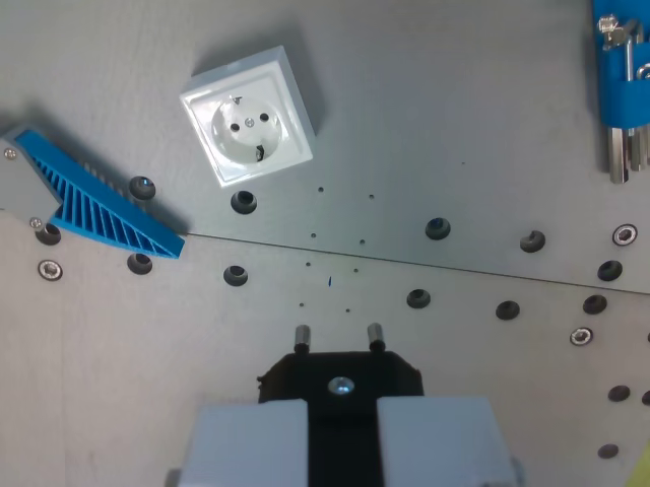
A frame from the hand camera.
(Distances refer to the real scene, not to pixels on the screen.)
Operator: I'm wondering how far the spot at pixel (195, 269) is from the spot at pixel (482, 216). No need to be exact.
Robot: 212 millimeters
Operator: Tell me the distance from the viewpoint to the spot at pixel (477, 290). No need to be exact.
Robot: 471 millimeters
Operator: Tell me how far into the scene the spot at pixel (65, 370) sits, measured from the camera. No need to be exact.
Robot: 508 millimeters
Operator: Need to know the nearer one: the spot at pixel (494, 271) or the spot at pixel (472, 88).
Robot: the spot at pixel (472, 88)
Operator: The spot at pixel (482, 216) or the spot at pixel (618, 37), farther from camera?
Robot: the spot at pixel (482, 216)
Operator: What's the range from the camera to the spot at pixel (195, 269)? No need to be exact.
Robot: 460 millimeters
